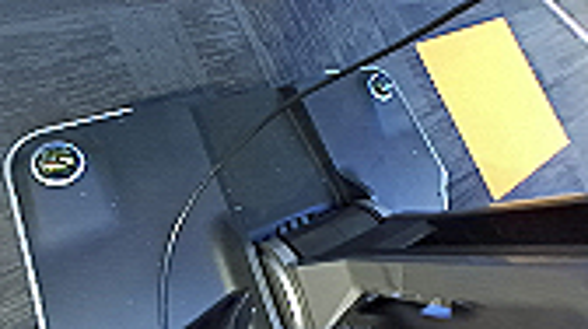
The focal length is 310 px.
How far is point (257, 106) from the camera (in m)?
0.52
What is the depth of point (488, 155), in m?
1.25
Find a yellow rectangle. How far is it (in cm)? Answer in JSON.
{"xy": [481, 71], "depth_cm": 129.5}
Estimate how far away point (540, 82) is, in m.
1.49
